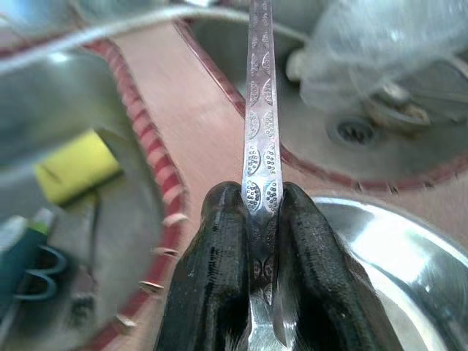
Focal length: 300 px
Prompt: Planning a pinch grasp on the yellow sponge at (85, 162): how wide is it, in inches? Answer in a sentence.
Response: To grasp the yellow sponge at (85, 162), the gripper must open about 3.6 in.

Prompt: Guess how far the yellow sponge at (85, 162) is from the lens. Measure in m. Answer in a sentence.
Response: In camera coordinates, the yellow sponge at (85, 162) has a depth of 0.376 m.

